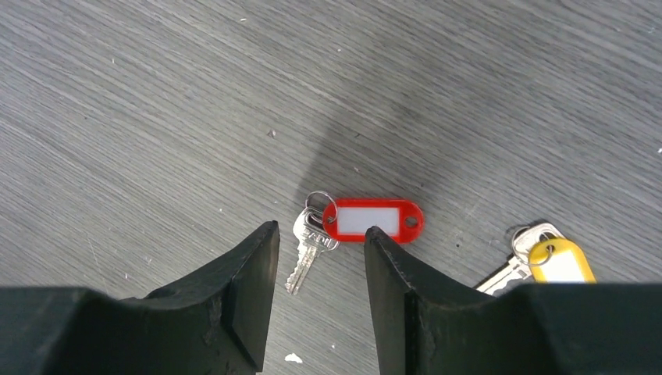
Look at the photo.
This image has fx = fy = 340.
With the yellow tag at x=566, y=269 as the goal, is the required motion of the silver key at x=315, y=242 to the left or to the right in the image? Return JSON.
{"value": "right"}
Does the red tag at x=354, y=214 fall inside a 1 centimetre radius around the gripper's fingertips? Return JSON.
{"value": false}
